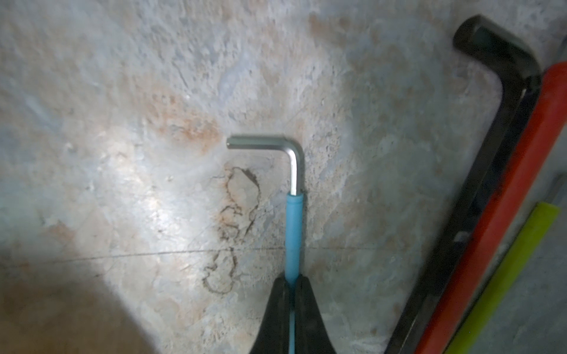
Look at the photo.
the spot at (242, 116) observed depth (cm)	7.5
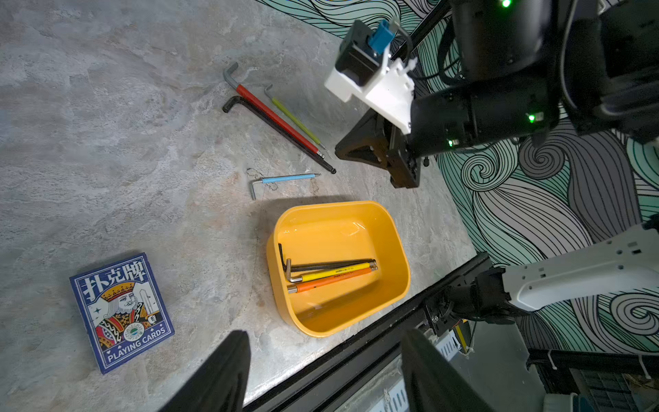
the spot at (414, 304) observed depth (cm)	48.3
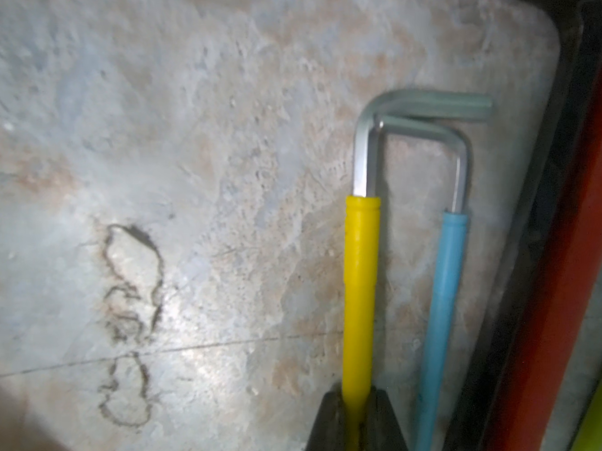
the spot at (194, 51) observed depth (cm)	7.8
